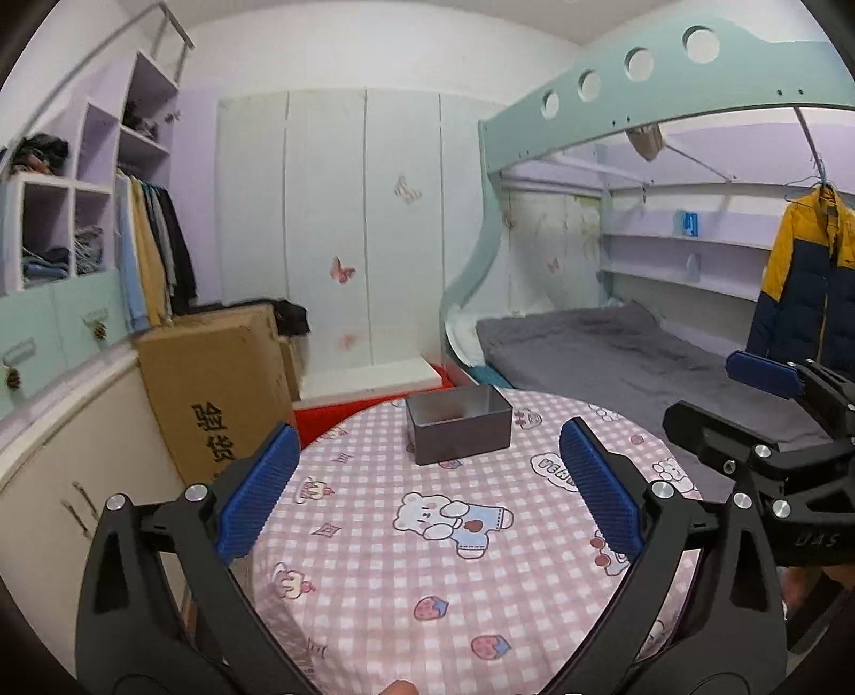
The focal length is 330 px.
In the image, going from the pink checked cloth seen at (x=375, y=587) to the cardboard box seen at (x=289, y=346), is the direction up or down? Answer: Up
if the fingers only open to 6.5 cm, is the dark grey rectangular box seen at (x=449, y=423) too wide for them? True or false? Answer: True
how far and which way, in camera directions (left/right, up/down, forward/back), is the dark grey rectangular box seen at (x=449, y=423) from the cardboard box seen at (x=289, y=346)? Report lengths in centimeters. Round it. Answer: Right 59 cm, down 6 cm and back 82 cm
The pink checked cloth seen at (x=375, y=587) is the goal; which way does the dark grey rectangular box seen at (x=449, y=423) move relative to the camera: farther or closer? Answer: Closer
